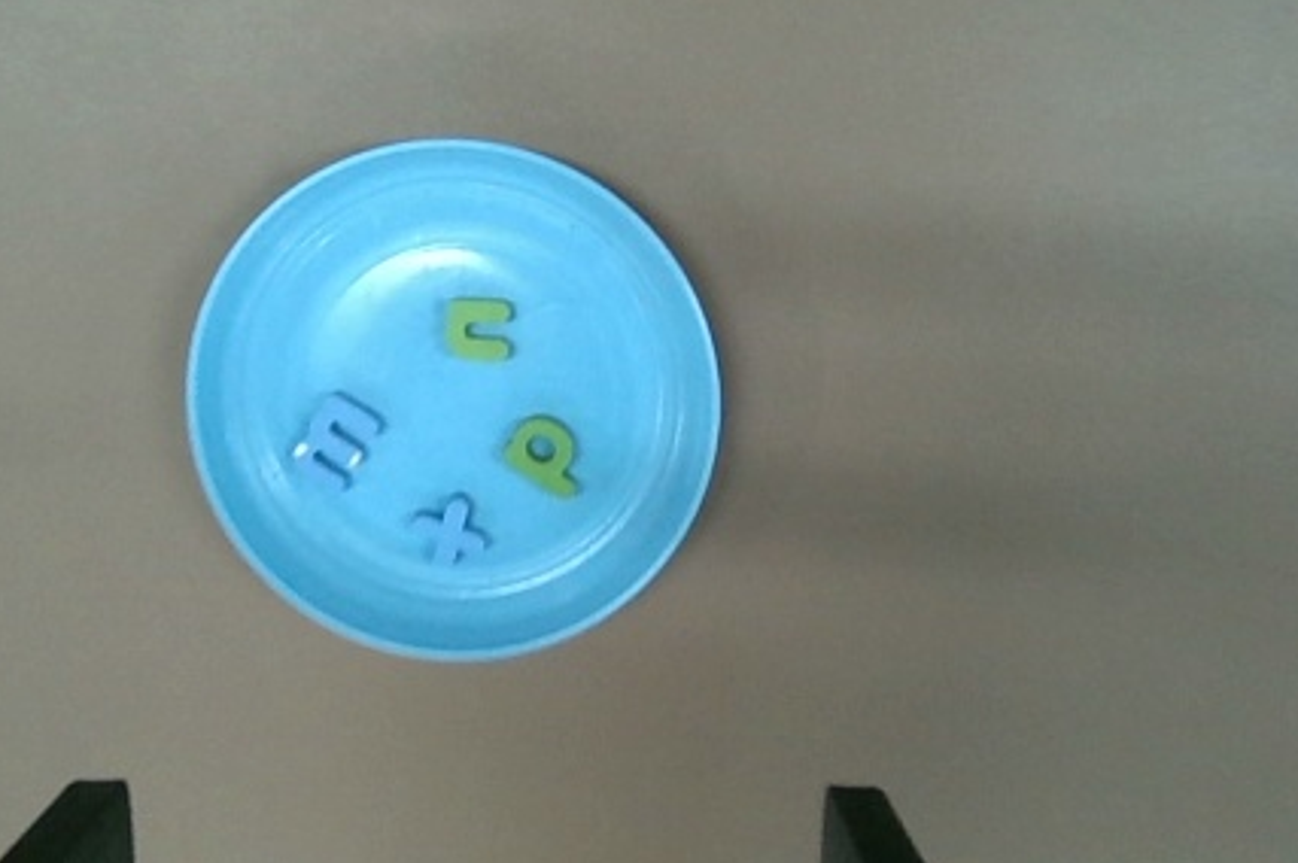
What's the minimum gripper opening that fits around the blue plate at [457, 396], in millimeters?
198 millimeters
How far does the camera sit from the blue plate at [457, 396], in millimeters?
459 millimeters
